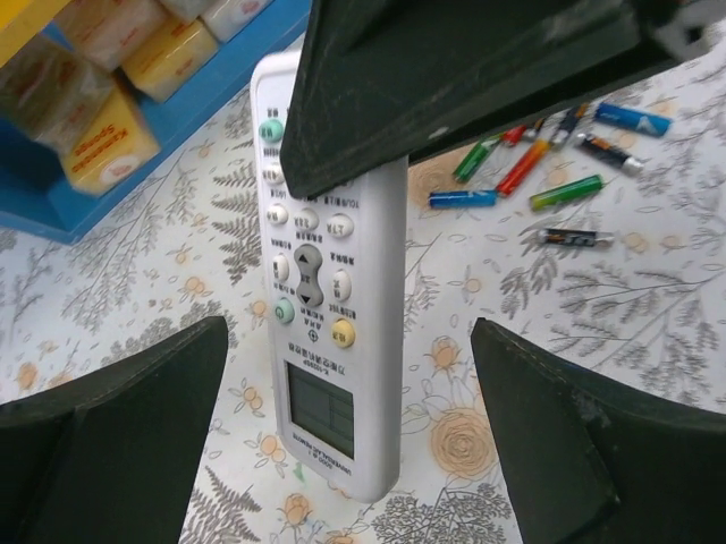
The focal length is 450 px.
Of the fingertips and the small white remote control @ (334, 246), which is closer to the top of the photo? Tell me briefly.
The small white remote control @ (334, 246) is nearer the top of the photo than the fingertips.
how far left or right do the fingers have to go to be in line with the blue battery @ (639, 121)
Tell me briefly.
0.177 m right, approximately.
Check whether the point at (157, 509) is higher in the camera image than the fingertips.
No.
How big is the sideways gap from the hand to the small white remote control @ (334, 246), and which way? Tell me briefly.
Close to 0.004 m left.
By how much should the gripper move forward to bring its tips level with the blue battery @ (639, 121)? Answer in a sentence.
I'd say 0.167 m.
